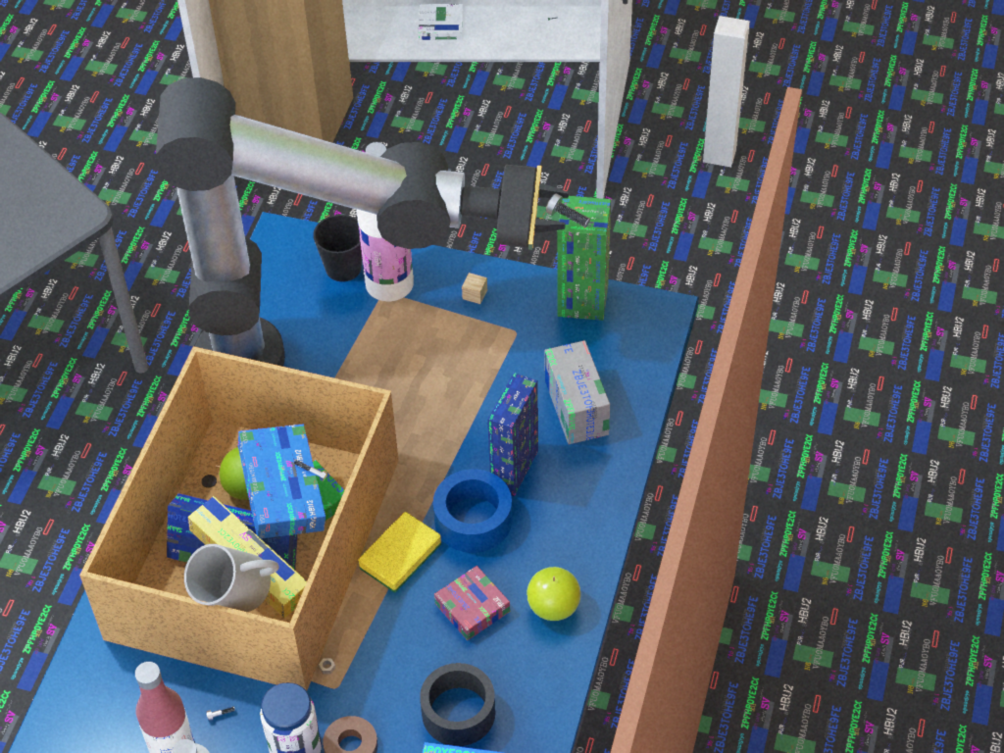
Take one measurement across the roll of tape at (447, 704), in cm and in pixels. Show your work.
Actual span ≈ 9.7 cm
Edges: (421, 704), (494, 704)
Span in the image = 494 - 421 = 73 px
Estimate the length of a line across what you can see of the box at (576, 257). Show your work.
Actual span ≈ 7.5 cm
Edges: (558, 257), (608, 259)
Span in the image = √((608 - 558)² + (259 - 257)²) = 50 px
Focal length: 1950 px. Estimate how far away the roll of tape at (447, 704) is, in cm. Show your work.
Depth = focal length × actual span / span in the image = 1950 × 9.7 / 73 = 259.1 cm
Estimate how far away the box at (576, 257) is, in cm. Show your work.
Depth = focal length × actual span / span in the image = 1950 × 7.5 / 50 = 292.5 cm
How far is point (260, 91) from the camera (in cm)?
425.0
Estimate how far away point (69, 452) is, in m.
3.895
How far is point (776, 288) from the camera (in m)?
4.116
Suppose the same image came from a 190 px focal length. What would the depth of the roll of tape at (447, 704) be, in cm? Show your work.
Depth = focal length × actual span / span in the image = 190 × 9.7 / 73 = 25.2 cm
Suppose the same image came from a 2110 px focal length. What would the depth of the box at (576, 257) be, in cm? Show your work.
Depth = focal length × actual span / span in the image = 2110 × 7.5 / 50 = 316.5 cm
